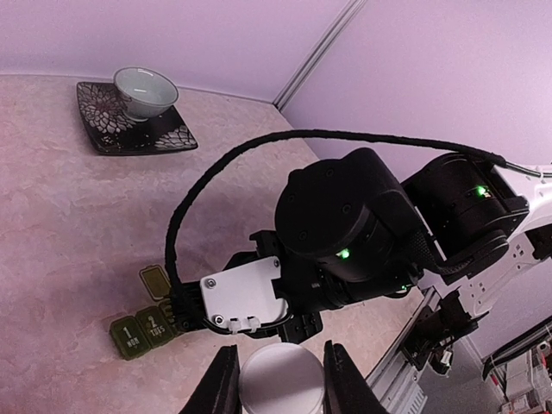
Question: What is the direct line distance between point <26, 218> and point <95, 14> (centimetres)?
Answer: ~41.0 centimetres

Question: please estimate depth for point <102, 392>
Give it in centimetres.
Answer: ~21.4 centimetres

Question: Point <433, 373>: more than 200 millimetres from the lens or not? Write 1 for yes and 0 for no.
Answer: 1

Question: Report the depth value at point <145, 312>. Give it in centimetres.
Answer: ~27.5 centimetres

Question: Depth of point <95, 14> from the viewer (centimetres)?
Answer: ~42.2 centimetres

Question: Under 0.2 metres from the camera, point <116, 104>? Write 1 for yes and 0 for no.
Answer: 0

